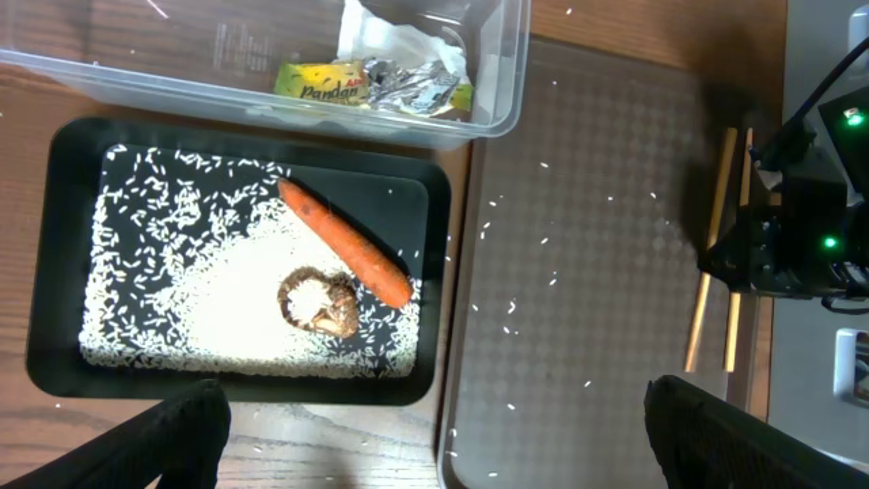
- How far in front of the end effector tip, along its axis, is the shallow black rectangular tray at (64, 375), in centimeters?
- I'd say 17.0 centimeters.
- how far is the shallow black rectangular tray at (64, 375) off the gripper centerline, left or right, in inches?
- 10.6 inches left.
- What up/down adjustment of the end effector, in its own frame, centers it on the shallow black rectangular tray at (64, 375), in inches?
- Move the gripper 5.9 inches down.
